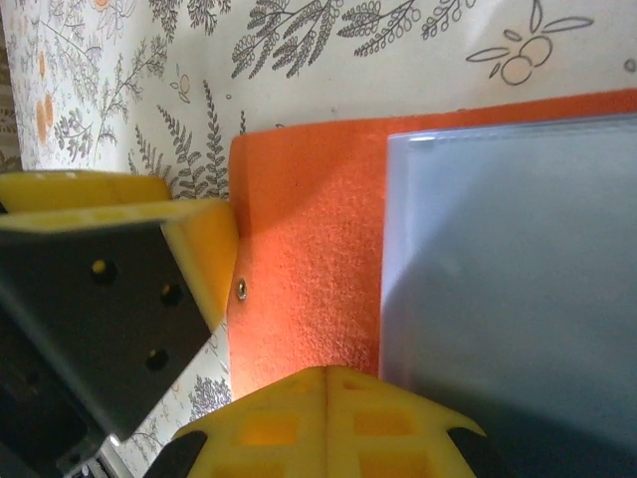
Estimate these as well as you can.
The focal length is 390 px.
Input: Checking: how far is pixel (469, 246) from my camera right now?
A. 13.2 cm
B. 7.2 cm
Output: B
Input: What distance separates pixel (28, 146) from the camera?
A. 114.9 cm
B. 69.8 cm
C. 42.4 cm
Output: C
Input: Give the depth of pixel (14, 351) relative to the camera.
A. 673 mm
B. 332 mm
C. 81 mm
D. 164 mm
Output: C
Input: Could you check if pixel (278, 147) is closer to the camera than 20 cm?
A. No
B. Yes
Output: B
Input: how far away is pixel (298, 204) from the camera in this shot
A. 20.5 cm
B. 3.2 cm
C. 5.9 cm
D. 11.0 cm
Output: D
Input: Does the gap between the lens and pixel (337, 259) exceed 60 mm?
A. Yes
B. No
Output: A
